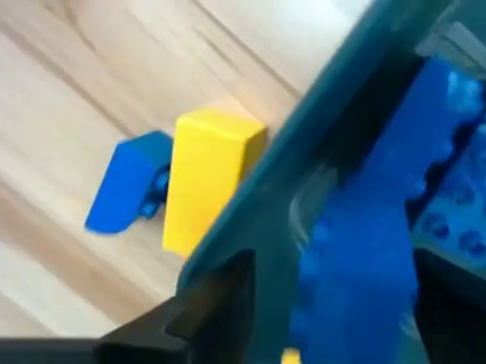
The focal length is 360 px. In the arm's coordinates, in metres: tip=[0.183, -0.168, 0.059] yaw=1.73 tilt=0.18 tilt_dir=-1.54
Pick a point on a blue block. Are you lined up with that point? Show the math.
Blue block: at (130, 196)
Spot straight below the gripper: (329, 266)
Error right in the picture ≈ -0.088 m
Error up in the picture ≈ 0.006 m
Picture right, in the arm's axes = (cos(yaw), sin(yaw)) = (cos(1.73), sin(1.73)) = (-0.159, 0.987)
Picture up, in the arm's axes = (-sin(yaw), cos(yaw)) = (-0.987, -0.159)
Move = error right * picture right + error up * picture up = -0.088 * (-0.159, 0.987) + 0.006 * (-0.987, -0.159) = (0.008, -0.088) m
New position = tip + move = (0.183, -0.168) + (0.008, -0.088) = (0.191, -0.256) m
Length of the move = sqrt(0.008^2 + (-0.088)^2) = 0.088 m
Lined up (within 0.02 m)? 0.088 >= 0.02, so no
